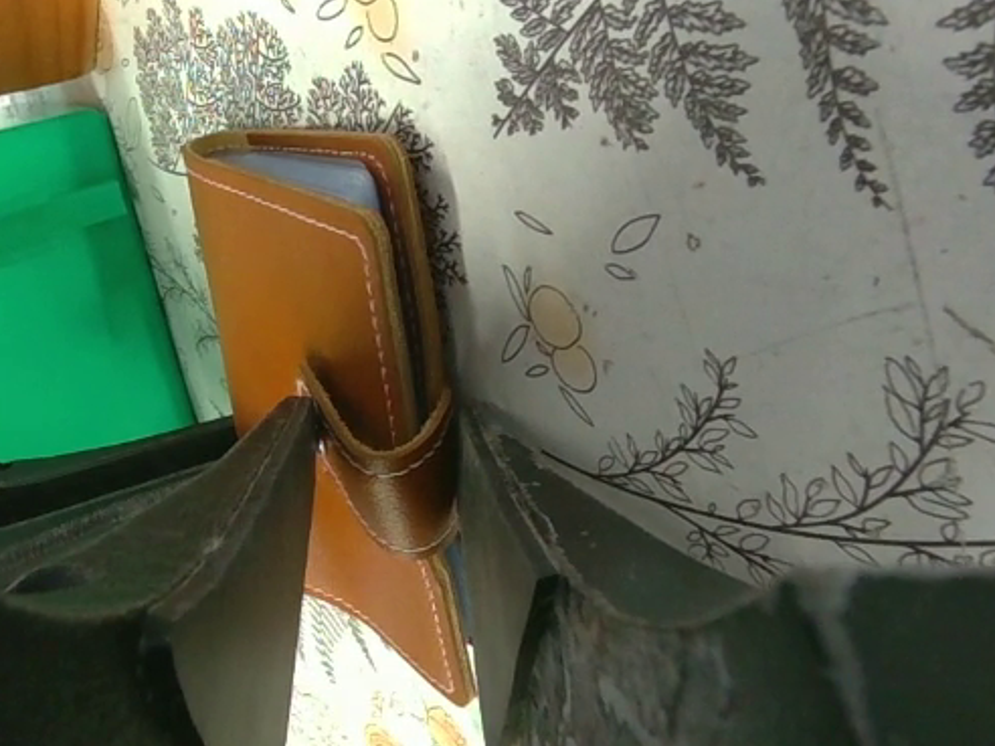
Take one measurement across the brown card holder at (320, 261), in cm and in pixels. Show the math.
True size ~ 10.6 cm
Opposite edges: (291, 132), (393, 645)
Size in pixels = sqrt((393 - 291)**2 + (645 - 132)**2) = 523 px
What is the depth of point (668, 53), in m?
0.09
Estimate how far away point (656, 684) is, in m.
0.05
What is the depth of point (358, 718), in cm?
27.1
